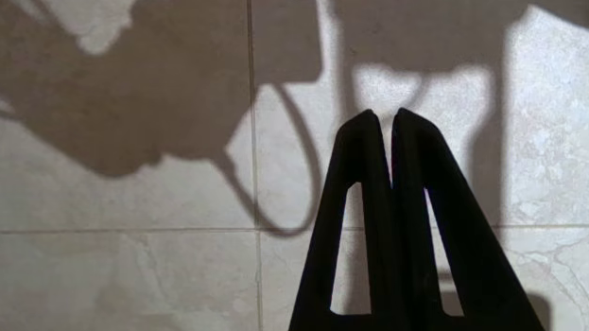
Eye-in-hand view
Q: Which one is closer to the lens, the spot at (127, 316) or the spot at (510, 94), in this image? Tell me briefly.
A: the spot at (510, 94)
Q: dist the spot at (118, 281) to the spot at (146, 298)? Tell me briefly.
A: approx 26 mm
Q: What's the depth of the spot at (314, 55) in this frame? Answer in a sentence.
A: It's roughly 442 mm from the lens.
